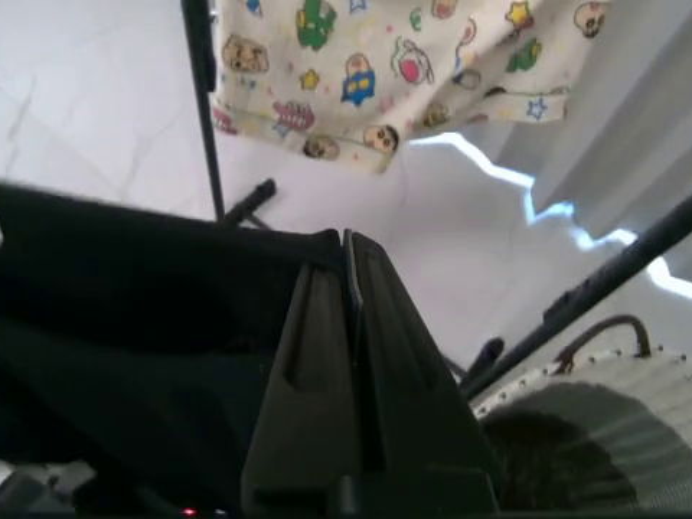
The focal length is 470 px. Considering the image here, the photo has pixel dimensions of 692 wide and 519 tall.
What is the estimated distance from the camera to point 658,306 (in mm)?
1225

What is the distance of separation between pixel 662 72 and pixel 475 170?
1.594ft

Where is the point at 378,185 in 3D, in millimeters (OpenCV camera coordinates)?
(88, -210, 1338)

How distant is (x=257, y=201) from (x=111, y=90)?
663 millimetres

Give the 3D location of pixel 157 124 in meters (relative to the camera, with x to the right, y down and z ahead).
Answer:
(-0.570, -0.408, 1.364)

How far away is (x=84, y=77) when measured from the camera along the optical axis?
1.437m

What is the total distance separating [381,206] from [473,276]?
0.304m

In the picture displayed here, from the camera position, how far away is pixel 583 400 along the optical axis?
0.822m

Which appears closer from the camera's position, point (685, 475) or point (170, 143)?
point (685, 475)

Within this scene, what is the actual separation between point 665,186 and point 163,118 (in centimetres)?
136.7

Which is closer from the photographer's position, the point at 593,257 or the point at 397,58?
the point at 397,58

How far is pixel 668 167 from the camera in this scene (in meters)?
1.166

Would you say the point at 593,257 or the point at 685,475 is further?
the point at 593,257

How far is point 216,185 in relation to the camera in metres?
1.049

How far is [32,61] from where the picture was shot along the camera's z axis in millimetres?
1452

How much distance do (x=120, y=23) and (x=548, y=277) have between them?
162.5cm

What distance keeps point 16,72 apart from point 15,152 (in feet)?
1.212

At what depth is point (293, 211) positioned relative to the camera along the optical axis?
1.261 metres

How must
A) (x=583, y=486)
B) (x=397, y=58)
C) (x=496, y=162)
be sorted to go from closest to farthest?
(x=397, y=58) < (x=583, y=486) < (x=496, y=162)

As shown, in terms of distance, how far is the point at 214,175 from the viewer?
102.3cm

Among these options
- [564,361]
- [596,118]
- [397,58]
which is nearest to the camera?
[397,58]

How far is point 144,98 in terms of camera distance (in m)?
1.412

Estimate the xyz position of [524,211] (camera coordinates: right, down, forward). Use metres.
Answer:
(0.490, -0.134, 1.345)
